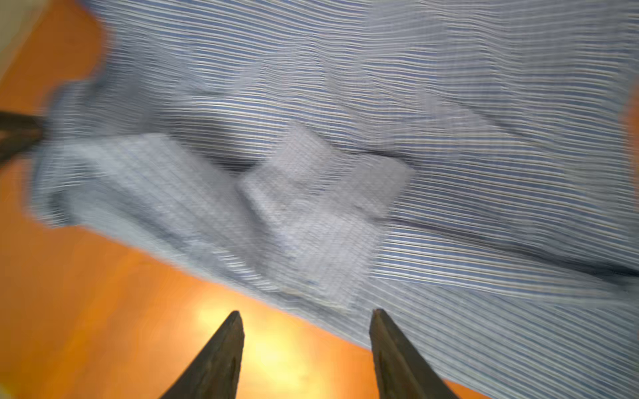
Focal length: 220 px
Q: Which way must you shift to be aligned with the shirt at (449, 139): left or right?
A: right
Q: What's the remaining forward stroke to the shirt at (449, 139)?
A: approx. 6.9in
